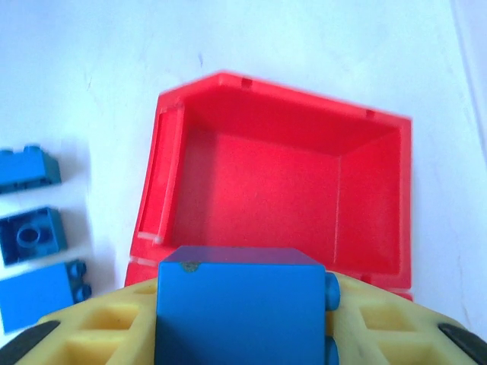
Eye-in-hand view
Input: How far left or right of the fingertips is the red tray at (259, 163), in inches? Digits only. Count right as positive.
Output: +0.5
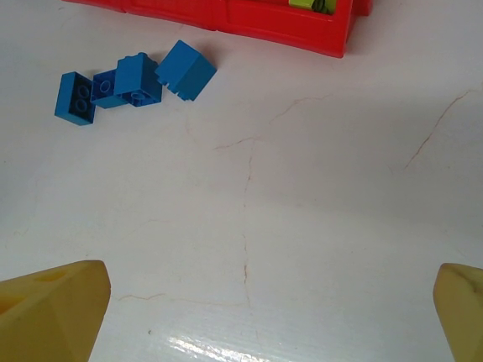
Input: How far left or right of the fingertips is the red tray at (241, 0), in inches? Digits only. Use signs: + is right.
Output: -1.0
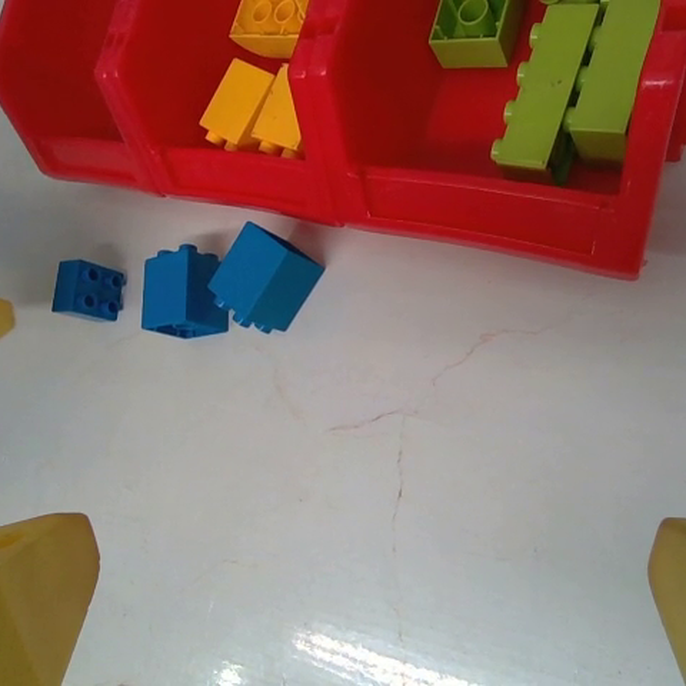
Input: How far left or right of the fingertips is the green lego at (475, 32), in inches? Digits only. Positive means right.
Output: +1.7
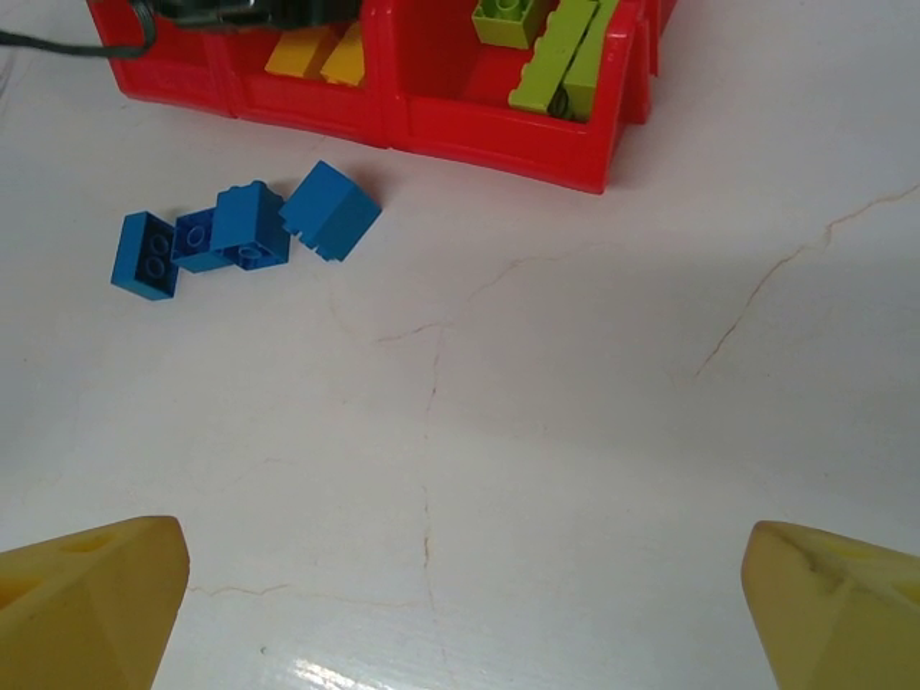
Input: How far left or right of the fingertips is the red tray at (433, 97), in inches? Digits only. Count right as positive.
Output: -0.6
